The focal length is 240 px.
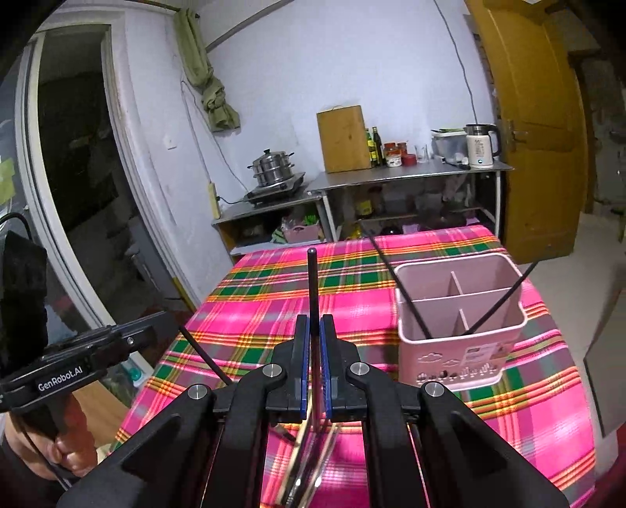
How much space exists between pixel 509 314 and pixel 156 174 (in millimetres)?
1474

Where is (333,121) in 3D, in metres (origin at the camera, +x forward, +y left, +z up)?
(1.396, -0.147, 0.935)

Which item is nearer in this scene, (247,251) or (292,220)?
(292,220)

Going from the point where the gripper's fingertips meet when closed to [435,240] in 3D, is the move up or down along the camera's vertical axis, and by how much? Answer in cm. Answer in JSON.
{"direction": "up", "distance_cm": 9.4}

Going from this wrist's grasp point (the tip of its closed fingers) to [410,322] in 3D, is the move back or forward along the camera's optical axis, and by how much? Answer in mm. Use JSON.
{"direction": "forward", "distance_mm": 114}

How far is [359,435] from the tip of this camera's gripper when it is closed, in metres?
0.206

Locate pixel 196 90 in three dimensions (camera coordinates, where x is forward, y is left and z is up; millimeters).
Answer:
(1258, 831, 1242)

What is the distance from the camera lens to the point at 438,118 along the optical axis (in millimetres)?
1231

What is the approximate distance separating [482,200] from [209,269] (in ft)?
6.153

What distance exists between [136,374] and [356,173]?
168.5cm

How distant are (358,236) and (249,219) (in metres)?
0.770

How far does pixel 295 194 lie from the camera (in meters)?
1.362

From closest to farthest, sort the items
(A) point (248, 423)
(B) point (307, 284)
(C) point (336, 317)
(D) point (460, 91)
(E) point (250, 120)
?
(A) point (248, 423), (C) point (336, 317), (B) point (307, 284), (D) point (460, 91), (E) point (250, 120)

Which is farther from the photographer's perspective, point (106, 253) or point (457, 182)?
point (106, 253)

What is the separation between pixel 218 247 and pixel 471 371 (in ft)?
5.080

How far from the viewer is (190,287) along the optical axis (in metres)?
1.361

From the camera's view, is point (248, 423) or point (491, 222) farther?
point (491, 222)

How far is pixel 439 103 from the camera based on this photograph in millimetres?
1171

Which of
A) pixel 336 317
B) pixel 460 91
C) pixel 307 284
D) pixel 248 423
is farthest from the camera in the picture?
pixel 460 91

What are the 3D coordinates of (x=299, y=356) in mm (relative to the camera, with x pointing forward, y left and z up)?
(87, 5, -36)

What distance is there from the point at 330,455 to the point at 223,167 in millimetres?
1749

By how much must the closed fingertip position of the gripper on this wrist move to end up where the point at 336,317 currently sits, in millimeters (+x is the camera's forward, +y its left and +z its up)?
(295, -44, -62)

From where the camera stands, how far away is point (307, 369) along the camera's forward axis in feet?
0.269

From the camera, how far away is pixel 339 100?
4.402 feet

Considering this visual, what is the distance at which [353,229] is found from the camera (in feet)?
5.507

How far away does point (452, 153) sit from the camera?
116.8 cm

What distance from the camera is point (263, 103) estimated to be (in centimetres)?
143.7
